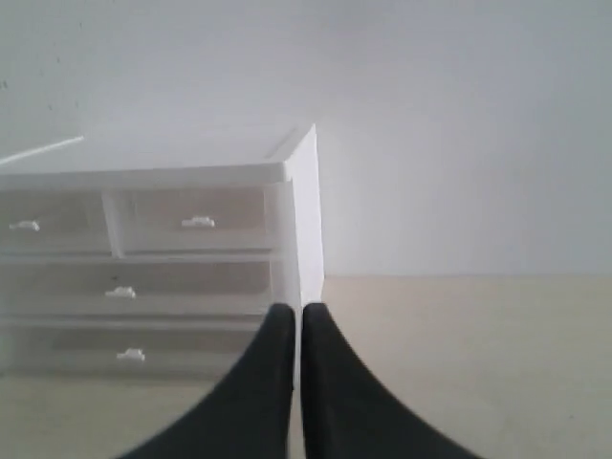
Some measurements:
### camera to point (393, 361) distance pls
50.8 cm

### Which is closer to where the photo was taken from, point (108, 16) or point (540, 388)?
point (540, 388)

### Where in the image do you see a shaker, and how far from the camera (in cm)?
no shaker in this image

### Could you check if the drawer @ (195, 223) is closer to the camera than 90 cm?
yes

